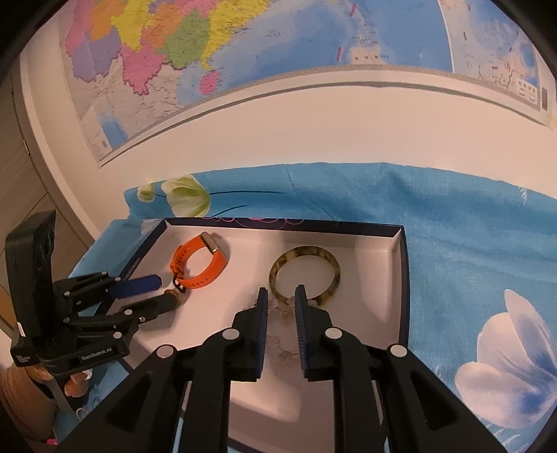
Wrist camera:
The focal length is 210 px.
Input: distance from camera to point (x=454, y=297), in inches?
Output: Approximately 5.0 inches
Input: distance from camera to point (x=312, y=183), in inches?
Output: Approximately 9.5 inches
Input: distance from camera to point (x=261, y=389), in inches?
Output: Approximately 5.0 inches
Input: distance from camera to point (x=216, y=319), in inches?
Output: Approximately 7.0 inches
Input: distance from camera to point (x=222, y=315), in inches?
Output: Approximately 7.0 inches
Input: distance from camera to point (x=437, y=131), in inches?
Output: Approximately 6.2 inches
